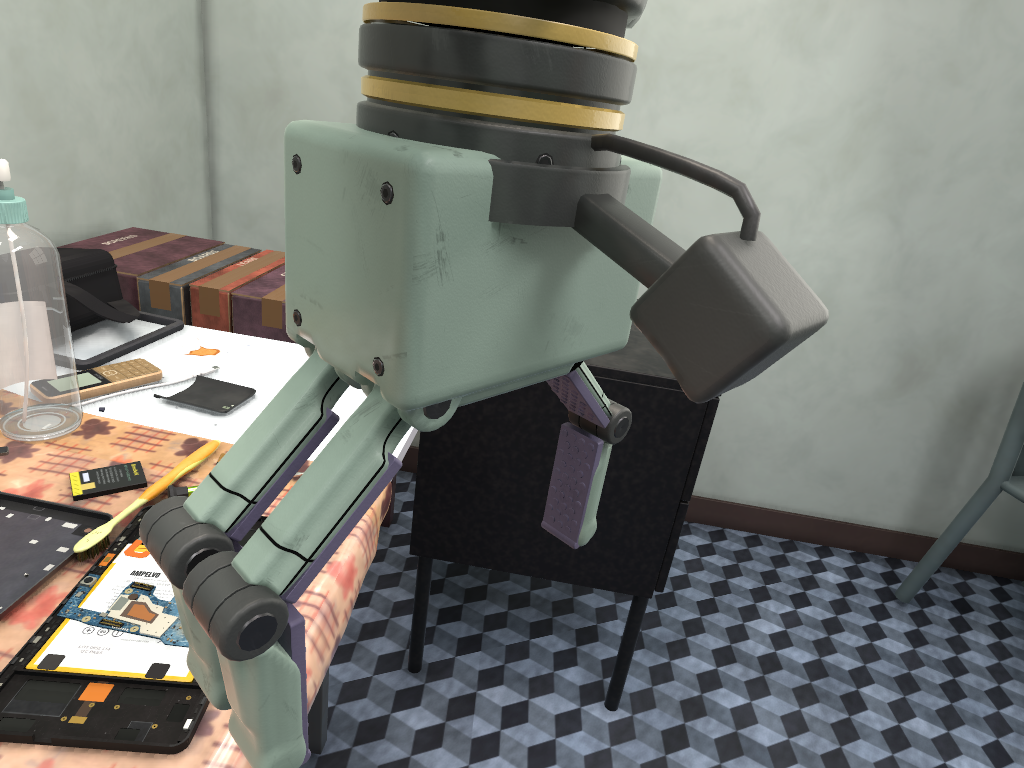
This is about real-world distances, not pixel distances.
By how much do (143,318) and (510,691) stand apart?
0.986 metres

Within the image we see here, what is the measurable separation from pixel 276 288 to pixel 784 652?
4.568ft

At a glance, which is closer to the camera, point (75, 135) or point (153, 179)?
point (75, 135)

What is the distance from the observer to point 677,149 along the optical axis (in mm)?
1602

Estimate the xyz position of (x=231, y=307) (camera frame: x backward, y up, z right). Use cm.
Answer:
(-114.0, 13.3, -48.9)

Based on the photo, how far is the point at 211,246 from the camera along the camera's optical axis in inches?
53.58

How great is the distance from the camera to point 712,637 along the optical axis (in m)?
1.562

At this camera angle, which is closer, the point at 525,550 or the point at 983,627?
the point at 525,550

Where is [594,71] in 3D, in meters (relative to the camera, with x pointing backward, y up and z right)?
(-0.131, 0.063, 0.017)

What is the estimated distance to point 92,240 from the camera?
128.4 cm

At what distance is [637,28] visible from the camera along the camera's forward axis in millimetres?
1511

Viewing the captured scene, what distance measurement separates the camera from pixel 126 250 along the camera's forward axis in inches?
49.36

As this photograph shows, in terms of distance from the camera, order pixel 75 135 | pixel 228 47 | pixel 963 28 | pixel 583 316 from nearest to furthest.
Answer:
pixel 583 316
pixel 75 135
pixel 963 28
pixel 228 47

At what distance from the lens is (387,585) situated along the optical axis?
157.3 cm

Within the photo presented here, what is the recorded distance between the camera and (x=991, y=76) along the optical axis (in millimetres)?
1472

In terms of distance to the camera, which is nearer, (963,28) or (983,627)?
(963,28)

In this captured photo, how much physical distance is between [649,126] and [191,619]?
1638 millimetres

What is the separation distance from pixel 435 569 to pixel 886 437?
4.260ft

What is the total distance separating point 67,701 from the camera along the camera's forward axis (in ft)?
1.227

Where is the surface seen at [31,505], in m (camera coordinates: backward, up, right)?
(-0.523, -0.097, -0.385)

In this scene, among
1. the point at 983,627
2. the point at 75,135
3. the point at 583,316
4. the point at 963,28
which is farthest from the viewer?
the point at 983,627

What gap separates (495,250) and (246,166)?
5.993 feet
